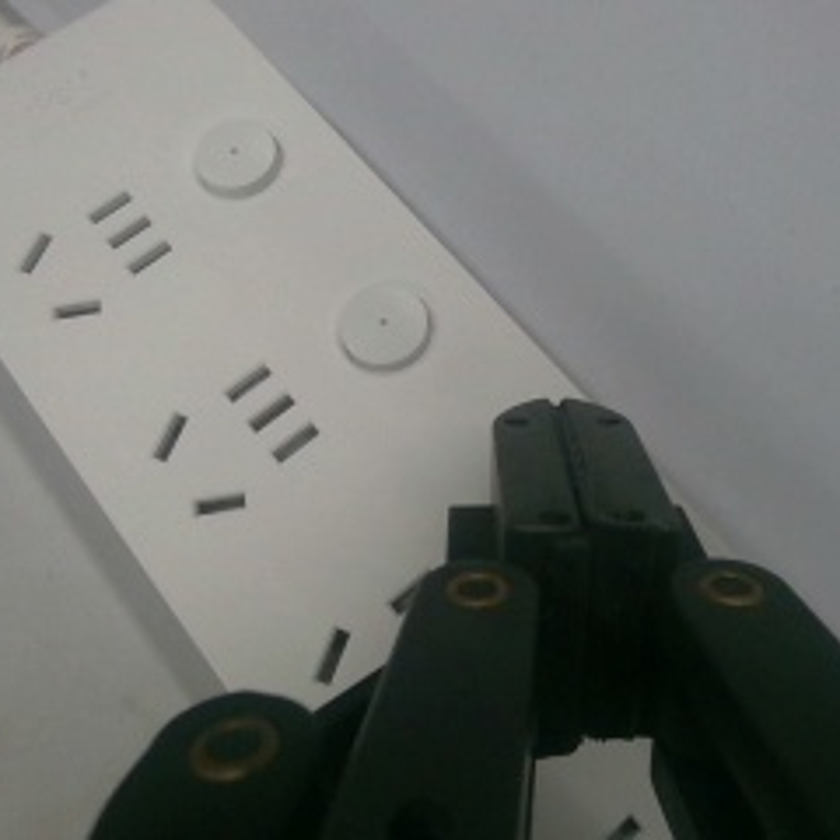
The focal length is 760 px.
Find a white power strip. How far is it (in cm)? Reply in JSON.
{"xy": [267, 362], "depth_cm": 11.9}
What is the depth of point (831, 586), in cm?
13.8
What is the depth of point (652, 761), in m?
0.076
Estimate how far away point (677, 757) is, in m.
0.070
